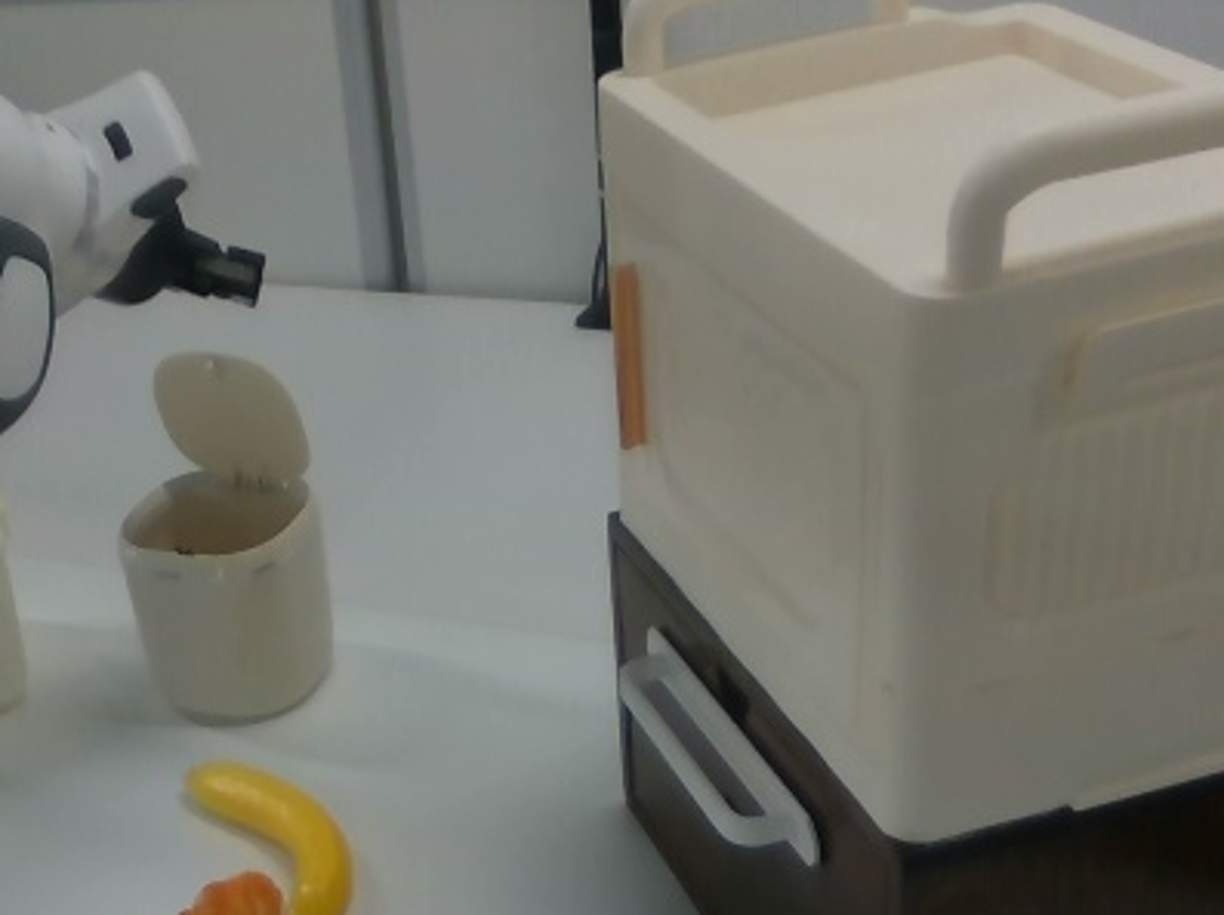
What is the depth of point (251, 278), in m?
1.104
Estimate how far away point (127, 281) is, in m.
1.061
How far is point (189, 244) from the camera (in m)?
1.083
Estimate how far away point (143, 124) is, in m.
0.995
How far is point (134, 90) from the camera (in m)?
1.001
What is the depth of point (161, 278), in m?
1.077
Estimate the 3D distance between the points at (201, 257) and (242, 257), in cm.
2.6
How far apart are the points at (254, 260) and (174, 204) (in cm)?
5.8
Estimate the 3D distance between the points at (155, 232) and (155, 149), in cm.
7.0
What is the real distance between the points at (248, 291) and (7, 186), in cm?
20.3
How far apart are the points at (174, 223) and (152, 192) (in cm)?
7.2
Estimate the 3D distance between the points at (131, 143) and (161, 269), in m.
0.091
